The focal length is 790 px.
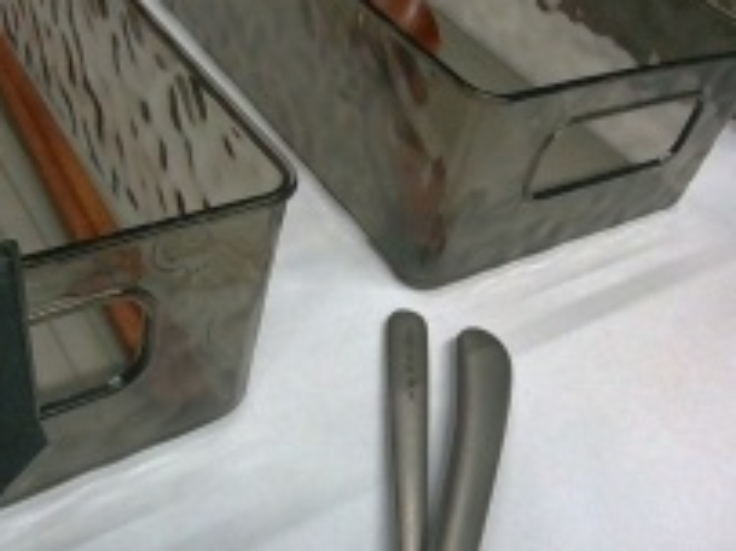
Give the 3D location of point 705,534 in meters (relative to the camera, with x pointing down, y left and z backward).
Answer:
(0.071, -0.093, -0.222)

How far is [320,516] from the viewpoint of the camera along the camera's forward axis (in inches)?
7.83

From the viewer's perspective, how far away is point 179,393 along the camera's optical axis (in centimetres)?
19.0

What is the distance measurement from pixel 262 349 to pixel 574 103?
0.119 metres

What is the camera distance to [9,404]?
0.263 feet

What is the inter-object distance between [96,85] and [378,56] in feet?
0.300

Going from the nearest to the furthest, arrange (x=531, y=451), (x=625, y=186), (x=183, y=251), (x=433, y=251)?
1. (x=183, y=251)
2. (x=531, y=451)
3. (x=433, y=251)
4. (x=625, y=186)

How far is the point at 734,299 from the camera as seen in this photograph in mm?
304

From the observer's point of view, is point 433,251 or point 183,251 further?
point 433,251

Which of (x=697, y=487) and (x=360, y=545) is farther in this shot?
(x=697, y=487)

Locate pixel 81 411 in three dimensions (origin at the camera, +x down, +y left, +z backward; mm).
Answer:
(30, 63, -172)

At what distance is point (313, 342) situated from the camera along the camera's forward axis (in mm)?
240

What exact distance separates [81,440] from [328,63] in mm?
150

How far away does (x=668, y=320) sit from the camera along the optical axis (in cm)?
28.5

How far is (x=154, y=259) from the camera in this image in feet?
0.500

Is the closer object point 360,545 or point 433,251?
point 360,545

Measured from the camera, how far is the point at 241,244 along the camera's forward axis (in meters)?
0.166

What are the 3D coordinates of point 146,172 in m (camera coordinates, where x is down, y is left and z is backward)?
(-0.031, 0.066, -0.232)

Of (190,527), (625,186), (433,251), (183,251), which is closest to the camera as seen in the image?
(183,251)

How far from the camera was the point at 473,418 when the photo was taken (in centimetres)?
22.2

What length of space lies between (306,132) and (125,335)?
111 mm

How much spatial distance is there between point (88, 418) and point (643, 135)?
0.269 metres

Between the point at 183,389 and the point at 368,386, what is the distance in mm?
61
